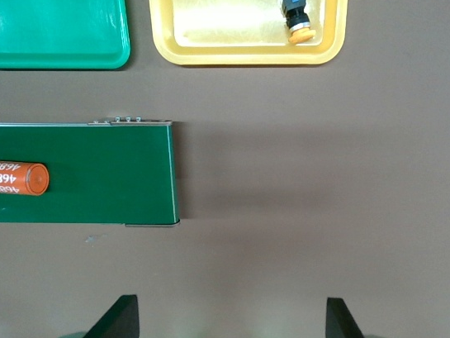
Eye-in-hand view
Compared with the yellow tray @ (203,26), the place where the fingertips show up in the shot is lower.
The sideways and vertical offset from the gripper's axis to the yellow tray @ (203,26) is 2.5 in left and 10.1 in up.
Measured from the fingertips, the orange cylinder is 16.9 in away.
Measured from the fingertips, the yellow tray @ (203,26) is 16.5 in away.
